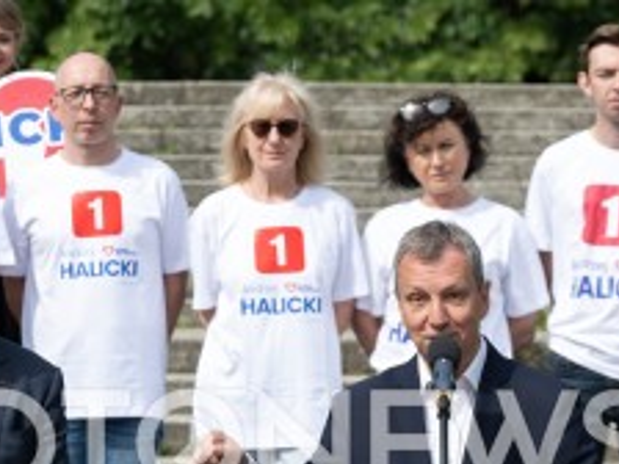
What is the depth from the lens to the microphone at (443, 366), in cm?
564.1
